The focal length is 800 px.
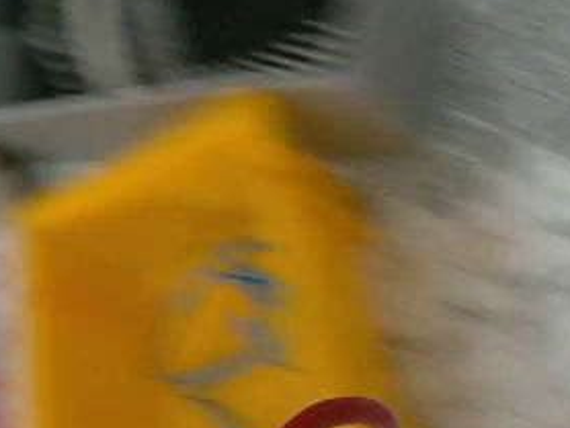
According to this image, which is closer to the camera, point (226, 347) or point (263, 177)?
point (263, 177)

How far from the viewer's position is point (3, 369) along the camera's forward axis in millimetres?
411

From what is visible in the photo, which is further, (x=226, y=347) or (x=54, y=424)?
(x=226, y=347)

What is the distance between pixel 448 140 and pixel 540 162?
0.122 feet

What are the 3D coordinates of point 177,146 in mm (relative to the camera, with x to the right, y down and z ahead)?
(-38, -24, 282)

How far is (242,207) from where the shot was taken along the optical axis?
321 mm

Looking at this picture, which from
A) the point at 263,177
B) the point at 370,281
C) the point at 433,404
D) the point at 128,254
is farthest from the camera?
the point at 128,254

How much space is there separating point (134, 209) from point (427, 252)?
113mm

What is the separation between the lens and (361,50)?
0.257m

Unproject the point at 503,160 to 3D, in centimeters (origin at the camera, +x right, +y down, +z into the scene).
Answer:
(8.0, -1.9, 30.1)

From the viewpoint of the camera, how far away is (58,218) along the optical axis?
0.999 ft

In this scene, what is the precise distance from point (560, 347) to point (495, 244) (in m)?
0.043

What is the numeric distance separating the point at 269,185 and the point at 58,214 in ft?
0.313

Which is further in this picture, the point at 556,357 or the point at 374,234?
the point at 374,234

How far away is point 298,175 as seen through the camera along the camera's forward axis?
10.42 inches

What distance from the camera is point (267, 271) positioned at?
1.092 feet

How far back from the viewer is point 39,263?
30.5 cm

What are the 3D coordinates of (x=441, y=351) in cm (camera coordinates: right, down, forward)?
(5.6, 5.0, 29.2)

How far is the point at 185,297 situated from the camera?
0.352 m

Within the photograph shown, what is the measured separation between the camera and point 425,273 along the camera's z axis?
304 mm

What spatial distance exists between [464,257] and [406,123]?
0.053m

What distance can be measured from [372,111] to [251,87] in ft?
0.137

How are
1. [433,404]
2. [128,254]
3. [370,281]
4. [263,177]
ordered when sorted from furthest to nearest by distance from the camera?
[128,254], [370,281], [433,404], [263,177]
